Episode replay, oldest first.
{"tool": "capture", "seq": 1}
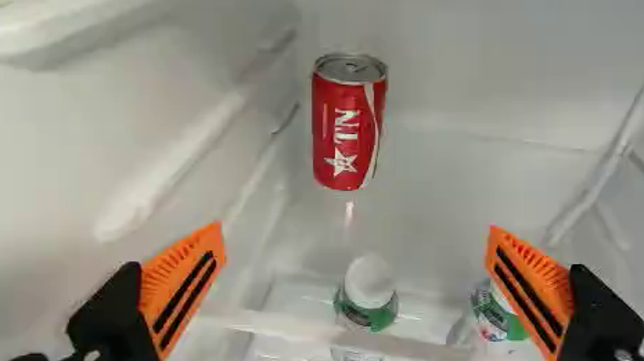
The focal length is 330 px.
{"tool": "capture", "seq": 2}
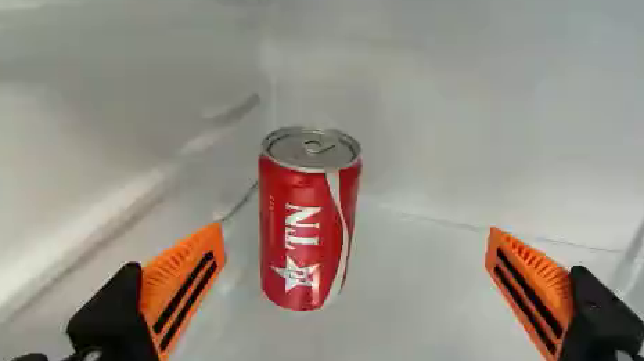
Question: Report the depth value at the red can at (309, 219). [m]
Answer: 0.171

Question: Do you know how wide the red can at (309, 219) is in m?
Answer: 0.052

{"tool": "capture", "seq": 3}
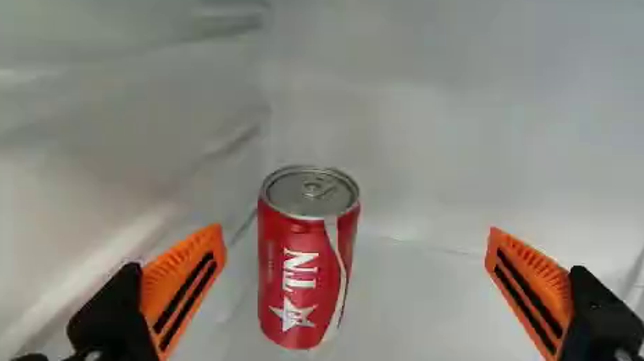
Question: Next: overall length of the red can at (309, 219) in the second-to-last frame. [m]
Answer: 0.111

